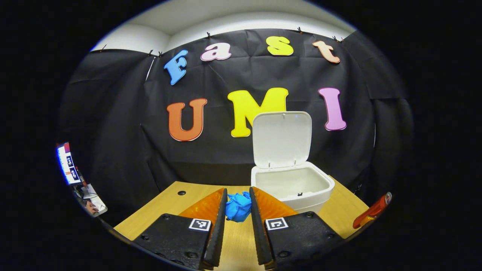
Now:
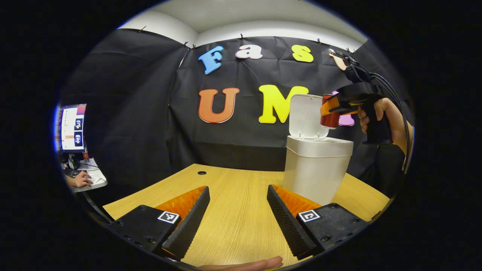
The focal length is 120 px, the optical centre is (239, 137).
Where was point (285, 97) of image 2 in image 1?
[259, 104]
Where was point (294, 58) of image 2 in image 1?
[270, 53]
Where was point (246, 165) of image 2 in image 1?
[225, 182]
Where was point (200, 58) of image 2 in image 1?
[165, 66]
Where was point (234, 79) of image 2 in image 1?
[201, 87]
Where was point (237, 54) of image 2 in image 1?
[202, 57]
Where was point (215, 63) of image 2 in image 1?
[180, 71]
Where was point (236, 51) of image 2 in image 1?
[201, 53]
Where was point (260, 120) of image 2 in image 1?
[233, 134]
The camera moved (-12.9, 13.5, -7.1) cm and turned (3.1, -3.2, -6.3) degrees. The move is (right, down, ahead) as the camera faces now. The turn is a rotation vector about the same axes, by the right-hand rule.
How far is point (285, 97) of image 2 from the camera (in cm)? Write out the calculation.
Match in image 1: (259, 104)
Lens distortion: too large to triangulate
Depth by eye ~ 70.1 cm
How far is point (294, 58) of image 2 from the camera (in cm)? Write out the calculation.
Match in image 1: (270, 53)
Lens distortion: too large to triangulate
Depth by eye ~ 67.2 cm
